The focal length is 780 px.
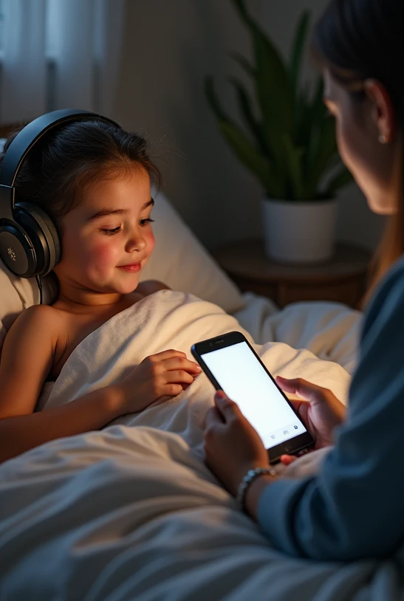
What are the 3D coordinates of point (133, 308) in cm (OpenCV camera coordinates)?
(-11, 1, 127)

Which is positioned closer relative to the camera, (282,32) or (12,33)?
(12,33)

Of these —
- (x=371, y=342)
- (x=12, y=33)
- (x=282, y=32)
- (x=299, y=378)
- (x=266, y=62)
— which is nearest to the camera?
(x=371, y=342)

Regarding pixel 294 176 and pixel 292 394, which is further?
pixel 294 176

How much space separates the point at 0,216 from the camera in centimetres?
125

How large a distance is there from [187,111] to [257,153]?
37 cm

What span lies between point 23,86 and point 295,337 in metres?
0.91

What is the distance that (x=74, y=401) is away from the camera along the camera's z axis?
3.71 feet

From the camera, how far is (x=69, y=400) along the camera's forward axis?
1181 mm

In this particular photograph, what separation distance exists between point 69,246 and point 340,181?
129 centimetres

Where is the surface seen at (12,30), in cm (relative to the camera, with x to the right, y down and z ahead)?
(-45, -64, 185)

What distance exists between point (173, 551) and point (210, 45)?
2.15 m

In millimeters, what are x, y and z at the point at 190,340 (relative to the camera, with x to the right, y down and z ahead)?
(-18, 64, 1263)

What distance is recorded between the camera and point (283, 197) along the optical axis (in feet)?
7.84

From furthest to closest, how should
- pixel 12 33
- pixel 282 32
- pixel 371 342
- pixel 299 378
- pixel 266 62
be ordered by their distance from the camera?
pixel 282 32 → pixel 266 62 → pixel 12 33 → pixel 299 378 → pixel 371 342

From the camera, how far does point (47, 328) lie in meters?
1.25

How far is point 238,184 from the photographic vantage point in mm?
2937

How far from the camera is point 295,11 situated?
9.19ft

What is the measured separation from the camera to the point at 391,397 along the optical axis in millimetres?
693

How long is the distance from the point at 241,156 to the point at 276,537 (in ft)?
5.46

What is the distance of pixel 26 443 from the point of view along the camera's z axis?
1095mm

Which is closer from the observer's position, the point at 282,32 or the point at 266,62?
the point at 266,62

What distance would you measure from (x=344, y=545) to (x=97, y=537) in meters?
0.25
